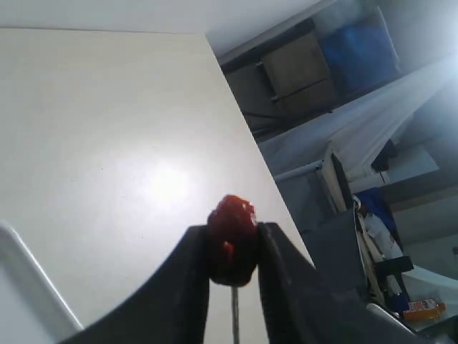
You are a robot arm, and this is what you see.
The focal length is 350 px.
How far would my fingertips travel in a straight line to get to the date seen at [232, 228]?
Approx. 1.2 cm
